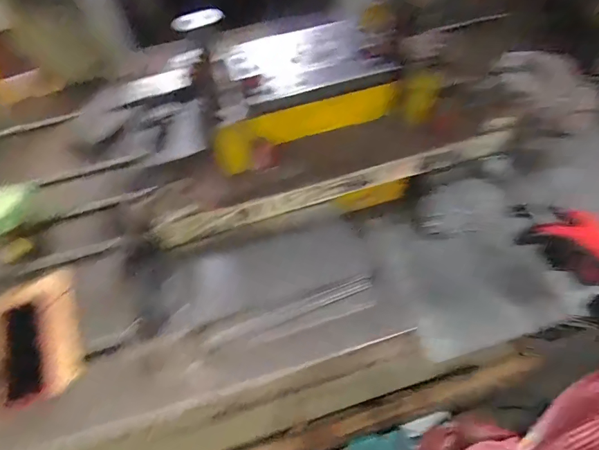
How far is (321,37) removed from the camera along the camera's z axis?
26.85 inches

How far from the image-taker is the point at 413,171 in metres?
0.674

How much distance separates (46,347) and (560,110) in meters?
0.986

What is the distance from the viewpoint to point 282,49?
0.662 metres

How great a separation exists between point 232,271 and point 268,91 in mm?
272

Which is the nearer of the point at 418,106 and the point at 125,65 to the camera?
the point at 418,106

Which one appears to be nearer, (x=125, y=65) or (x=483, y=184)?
(x=483, y=184)

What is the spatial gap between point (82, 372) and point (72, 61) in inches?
35.16

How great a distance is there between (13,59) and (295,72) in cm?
95.3

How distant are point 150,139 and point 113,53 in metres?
0.562

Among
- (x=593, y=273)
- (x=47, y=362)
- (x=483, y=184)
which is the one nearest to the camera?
(x=593, y=273)

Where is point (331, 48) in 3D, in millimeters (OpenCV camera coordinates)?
(54, -294, 685)

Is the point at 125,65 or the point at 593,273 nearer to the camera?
the point at 593,273

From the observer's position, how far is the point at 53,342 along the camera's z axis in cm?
62.1

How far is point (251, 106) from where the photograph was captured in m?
0.594

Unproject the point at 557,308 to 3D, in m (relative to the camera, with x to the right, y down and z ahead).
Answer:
(0.390, 0.126, 0.620)

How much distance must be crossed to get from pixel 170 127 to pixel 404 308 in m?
0.488

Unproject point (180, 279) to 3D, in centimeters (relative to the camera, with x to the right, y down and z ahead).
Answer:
(-16.4, 7.4, 56.2)

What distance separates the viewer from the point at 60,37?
1071mm

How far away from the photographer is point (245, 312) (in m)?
0.570

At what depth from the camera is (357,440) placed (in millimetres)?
1222

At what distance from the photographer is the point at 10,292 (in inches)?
26.31

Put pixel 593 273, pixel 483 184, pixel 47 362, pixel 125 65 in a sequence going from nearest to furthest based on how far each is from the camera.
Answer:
1. pixel 593 273
2. pixel 47 362
3. pixel 483 184
4. pixel 125 65
